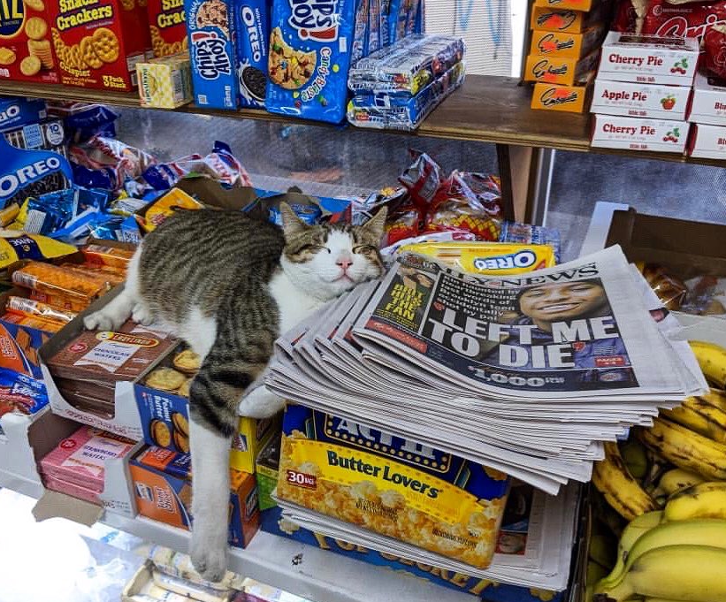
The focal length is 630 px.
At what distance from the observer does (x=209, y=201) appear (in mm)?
1807

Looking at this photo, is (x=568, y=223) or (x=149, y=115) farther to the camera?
(x=149, y=115)

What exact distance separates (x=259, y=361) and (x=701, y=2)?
1003 millimetres

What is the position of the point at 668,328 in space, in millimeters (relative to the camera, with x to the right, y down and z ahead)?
(460, 41, 959)

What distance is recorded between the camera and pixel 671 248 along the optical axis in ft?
5.17

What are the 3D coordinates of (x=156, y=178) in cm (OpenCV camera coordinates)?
(-65, -38, 195)

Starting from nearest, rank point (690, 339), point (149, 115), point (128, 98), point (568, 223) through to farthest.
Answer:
1. point (690, 339)
2. point (128, 98)
3. point (568, 223)
4. point (149, 115)

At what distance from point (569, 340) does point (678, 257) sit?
2.44 feet

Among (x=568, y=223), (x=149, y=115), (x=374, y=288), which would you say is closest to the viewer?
(x=374, y=288)

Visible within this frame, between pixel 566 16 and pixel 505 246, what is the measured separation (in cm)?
44

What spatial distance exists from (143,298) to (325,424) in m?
0.67

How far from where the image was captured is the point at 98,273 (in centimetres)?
155

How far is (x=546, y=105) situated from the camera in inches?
50.0

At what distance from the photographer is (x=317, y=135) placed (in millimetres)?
2050

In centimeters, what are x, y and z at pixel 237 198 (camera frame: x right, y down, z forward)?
(-36, -29, 177)

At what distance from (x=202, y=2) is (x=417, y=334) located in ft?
2.74

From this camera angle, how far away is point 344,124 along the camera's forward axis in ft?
4.16

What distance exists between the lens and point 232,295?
1278 mm

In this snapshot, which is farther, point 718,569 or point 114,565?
point 114,565

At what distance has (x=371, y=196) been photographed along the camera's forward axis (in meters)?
1.70

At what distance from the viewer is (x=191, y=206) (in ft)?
5.66

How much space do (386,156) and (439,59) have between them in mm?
711
